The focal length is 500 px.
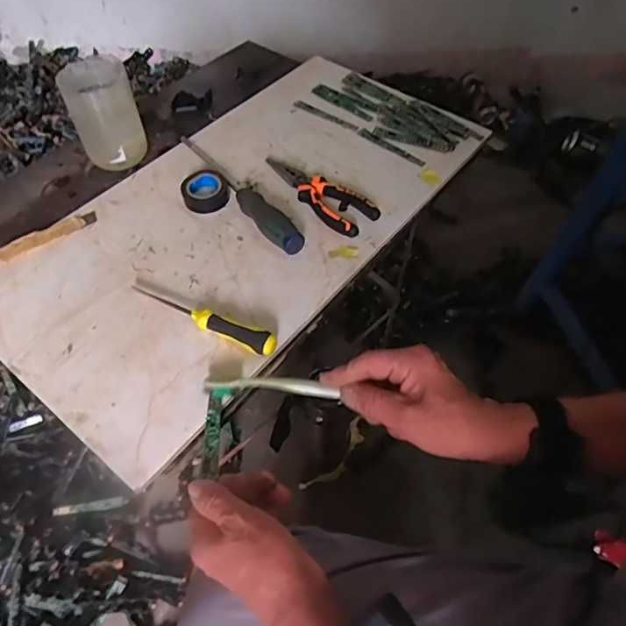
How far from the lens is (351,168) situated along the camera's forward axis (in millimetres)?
599

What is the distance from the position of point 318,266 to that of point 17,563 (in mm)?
596

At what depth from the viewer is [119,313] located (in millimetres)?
480

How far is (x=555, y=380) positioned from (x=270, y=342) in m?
0.65

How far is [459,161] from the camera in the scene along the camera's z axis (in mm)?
602

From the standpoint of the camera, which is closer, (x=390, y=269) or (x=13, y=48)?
(x=390, y=269)

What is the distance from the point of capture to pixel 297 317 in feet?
1.57

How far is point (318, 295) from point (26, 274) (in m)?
0.29

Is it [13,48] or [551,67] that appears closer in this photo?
[551,67]

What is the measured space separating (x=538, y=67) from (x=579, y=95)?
0.413 feet

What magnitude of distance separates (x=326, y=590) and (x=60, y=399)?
270mm

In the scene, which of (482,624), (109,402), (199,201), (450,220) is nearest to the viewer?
(482,624)

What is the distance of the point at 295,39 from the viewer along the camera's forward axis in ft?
4.01

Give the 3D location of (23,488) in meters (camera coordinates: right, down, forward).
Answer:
(-0.445, 0.270, 0.771)

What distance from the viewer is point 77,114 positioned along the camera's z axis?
0.56m

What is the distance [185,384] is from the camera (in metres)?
0.44

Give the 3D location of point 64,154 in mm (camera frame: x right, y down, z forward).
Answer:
(-304, -194, 616)

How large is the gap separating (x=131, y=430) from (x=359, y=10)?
1.10m

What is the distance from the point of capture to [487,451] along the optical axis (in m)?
0.36

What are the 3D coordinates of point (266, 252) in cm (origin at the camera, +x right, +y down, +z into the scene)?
(-4.9, -6.3, 52.8)

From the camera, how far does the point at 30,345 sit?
1.499ft

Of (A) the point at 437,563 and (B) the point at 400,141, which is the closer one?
(A) the point at 437,563

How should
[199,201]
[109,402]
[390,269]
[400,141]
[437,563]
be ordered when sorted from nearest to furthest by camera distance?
[437,563] → [109,402] → [199,201] → [400,141] → [390,269]
